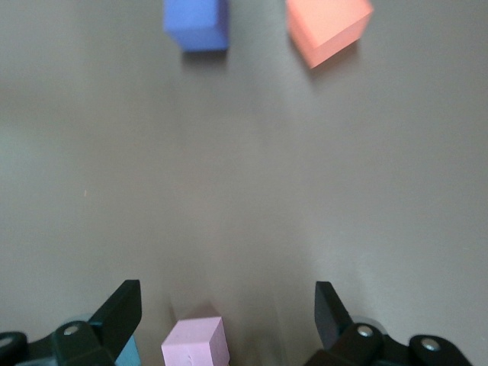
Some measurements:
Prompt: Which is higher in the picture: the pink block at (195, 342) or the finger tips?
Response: The finger tips

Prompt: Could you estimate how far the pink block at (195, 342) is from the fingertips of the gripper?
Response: 0.220 metres

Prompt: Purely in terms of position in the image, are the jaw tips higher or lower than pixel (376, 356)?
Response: Higher

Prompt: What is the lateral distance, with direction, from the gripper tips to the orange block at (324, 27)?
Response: Right 0.088 metres

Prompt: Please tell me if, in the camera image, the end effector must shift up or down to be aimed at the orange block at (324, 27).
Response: Up

